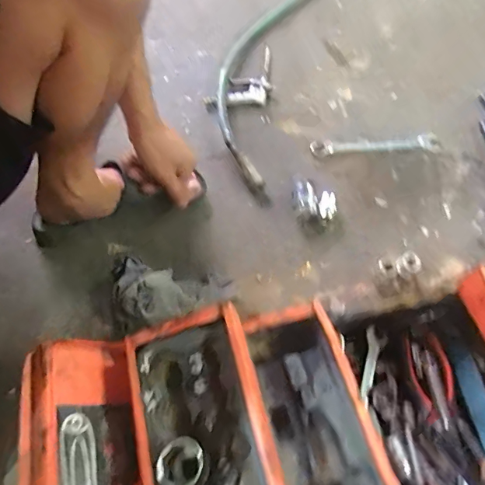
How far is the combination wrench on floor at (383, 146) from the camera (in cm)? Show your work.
Edge pixels: (309, 150), (439, 142)
Physical size ≈ 22.4 cm
Apparent size = √((439 - 309)² + (150 - 142)²) = 130 px
Focal length ≈ 440 px
Distance from the camera = focal length × physical size / apparent size = 440 × 22.4 / 130 = 75.8 cm
